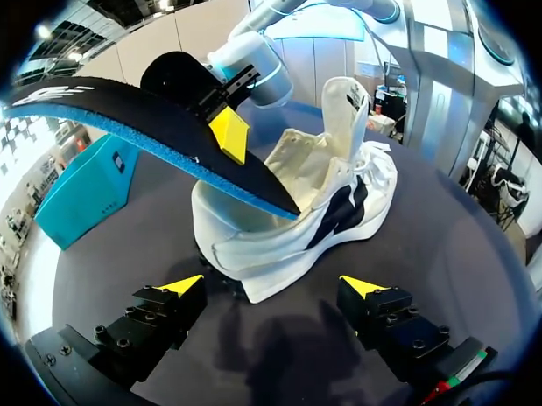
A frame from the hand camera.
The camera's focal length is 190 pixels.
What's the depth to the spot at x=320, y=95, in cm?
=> about 230.5cm
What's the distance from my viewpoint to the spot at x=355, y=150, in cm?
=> about 14.6cm
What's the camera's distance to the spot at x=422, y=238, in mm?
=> about 190mm
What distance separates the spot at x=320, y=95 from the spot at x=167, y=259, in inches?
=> about 109.7in
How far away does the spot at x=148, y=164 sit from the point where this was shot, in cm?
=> about 44.8cm
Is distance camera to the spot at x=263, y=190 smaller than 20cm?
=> yes
